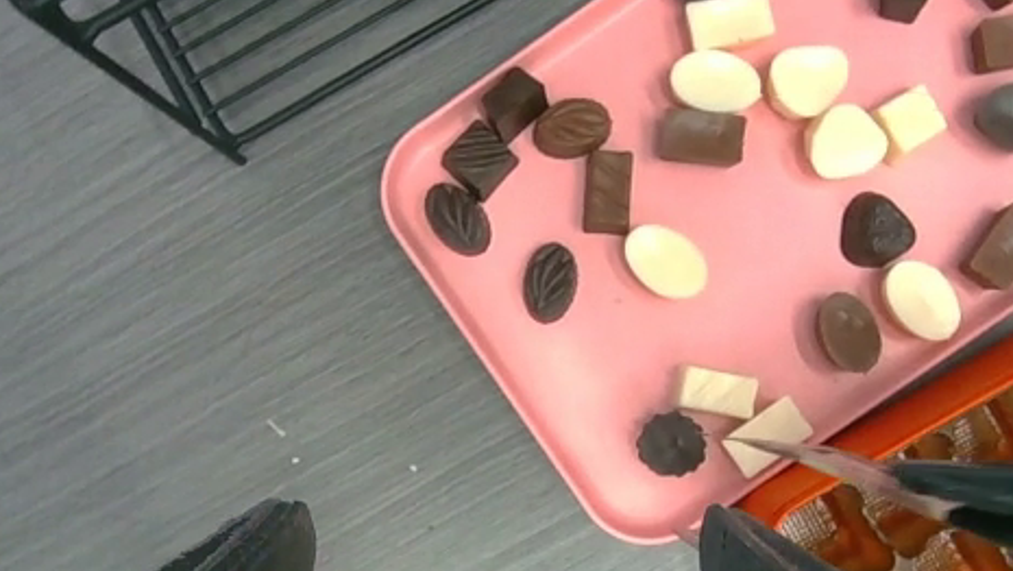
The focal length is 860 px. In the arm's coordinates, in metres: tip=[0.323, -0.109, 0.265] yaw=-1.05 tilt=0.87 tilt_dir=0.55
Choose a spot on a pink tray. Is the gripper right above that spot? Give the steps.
Pink tray: pixel (759, 297)
Spot straight below the gripper: (527, 447)
Error right in the picture ≈ 0.106 m
Error up in the picture ≈ 0.068 m
Picture right, in the arm's axes = (cos(yaw), sin(yaw)) = (cos(-1.05), sin(-1.05)) = (0.498, -0.867)
Picture up, in the arm's axes = (-sin(yaw), cos(yaw)) = (0.867, 0.498)
Move = error right × picture right + error up × picture up = 0.106 × (0.498, -0.867) + 0.068 × (0.867, 0.498) = (0.112, -0.058) m
New position = tip + move = (0.323, -0.109) + (0.112, -0.058) = (0.435, -0.167) m
Length of the move = √(0.112² + (-0.058)²) = 0.126 m
Lined up (within 0.02 m)? 0.126 ≥ 0.02, so no
